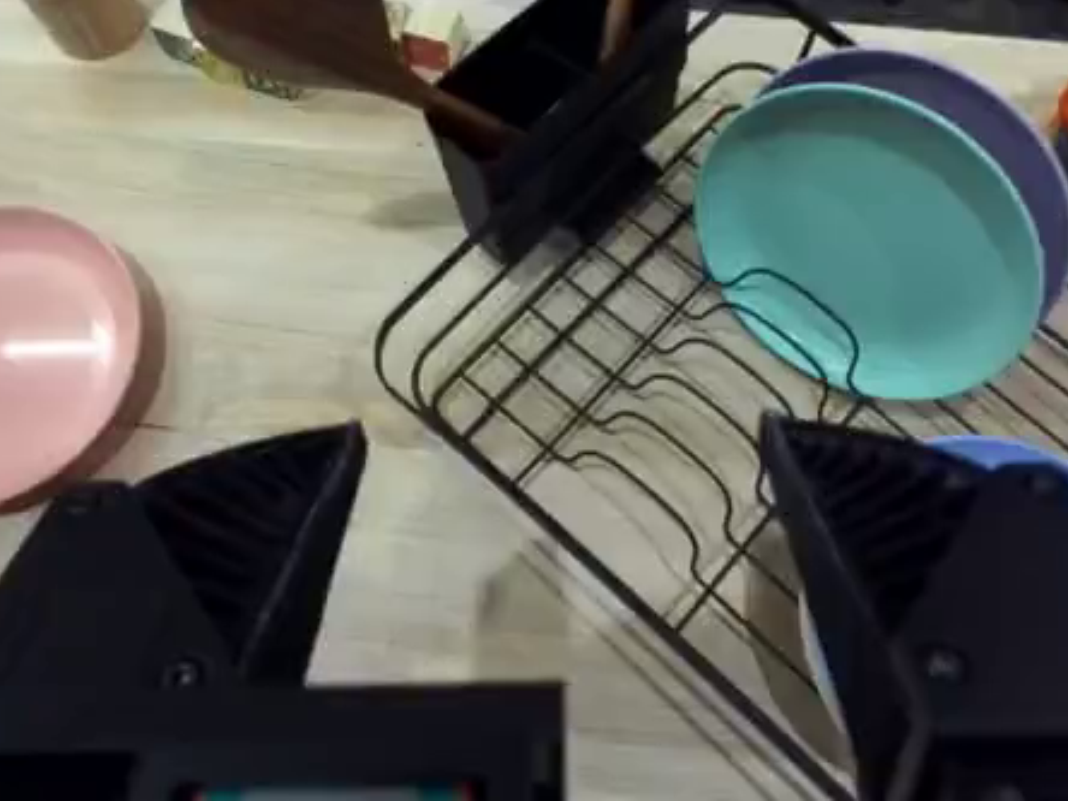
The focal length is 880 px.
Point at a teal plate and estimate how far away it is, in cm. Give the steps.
Position in the image: (857, 203)
Opposite edges: (705, 160), (1034, 325)
Apparent span = √((1034 - 705)² + (325 - 160)²) = 368 px
Real span ≈ 17.3 cm
Distance = focal length × real span / apparent span = 880 × 17.3 / 368 = 41.4 cm
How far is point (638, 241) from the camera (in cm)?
52.3
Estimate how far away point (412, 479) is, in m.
0.475
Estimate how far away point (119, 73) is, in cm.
56.3
